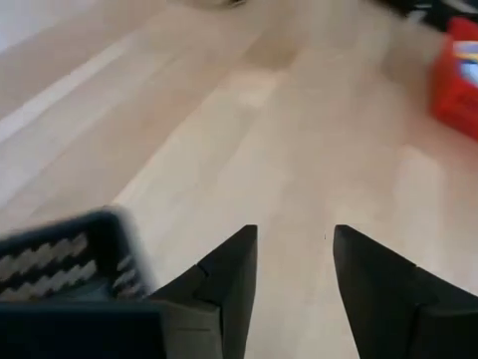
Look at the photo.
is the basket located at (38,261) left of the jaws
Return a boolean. True
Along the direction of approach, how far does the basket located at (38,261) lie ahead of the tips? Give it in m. 0.02
